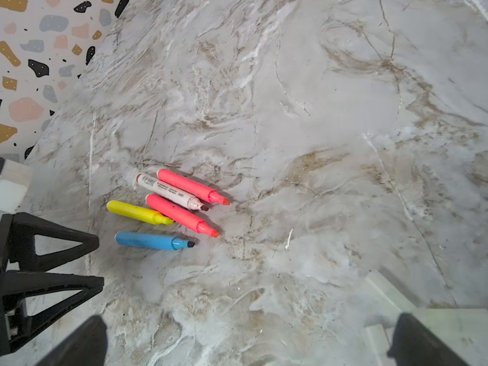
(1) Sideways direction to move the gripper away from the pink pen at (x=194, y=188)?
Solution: right
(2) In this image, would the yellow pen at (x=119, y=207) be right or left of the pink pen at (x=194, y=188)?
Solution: left
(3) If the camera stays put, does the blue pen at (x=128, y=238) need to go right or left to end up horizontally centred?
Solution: right
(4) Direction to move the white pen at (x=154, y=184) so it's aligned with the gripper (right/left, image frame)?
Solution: right
